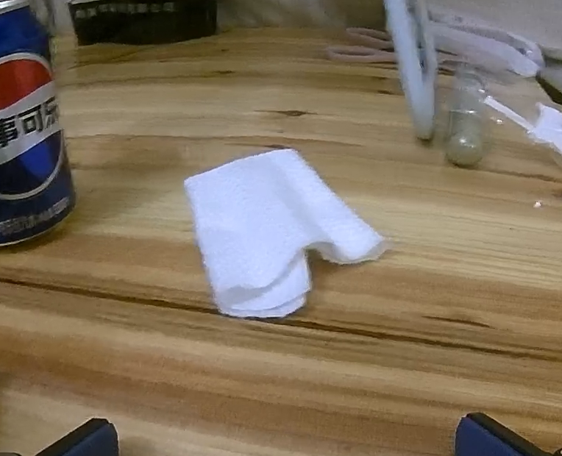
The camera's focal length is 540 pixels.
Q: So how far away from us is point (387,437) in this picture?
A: I'd say 15.2 cm.
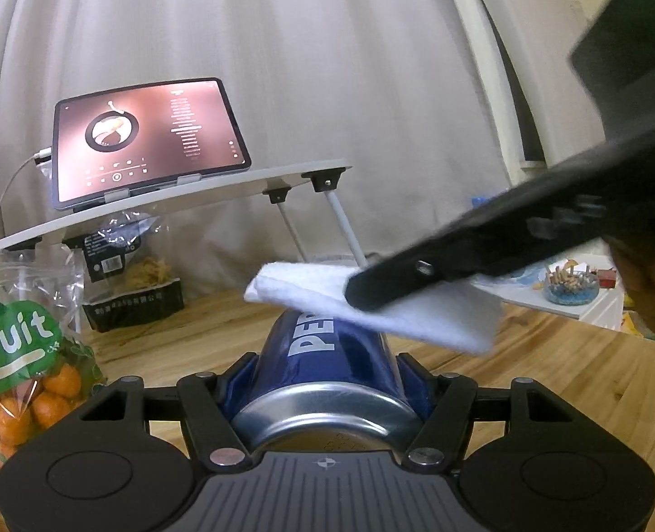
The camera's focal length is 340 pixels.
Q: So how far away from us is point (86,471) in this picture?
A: I'd say 4.4 cm.
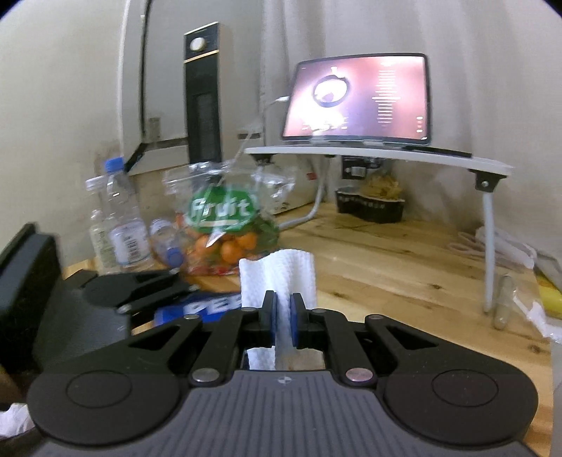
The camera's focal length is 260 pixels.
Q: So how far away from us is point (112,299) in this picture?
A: I'd say 16.7 cm.
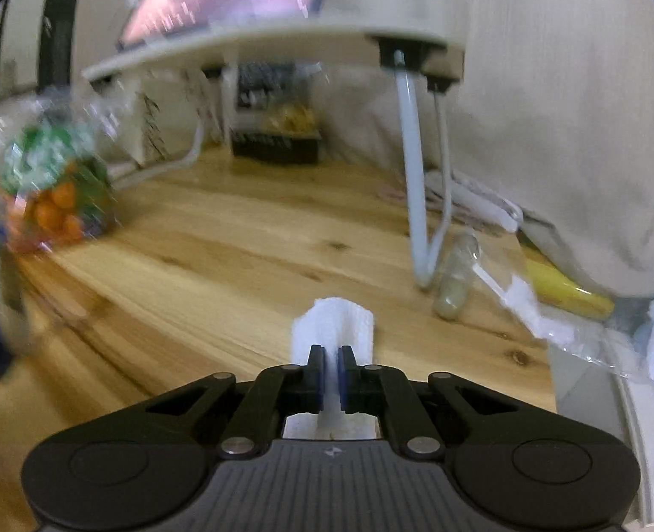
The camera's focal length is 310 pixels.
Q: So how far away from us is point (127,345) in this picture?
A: I'd say 18.1 cm.
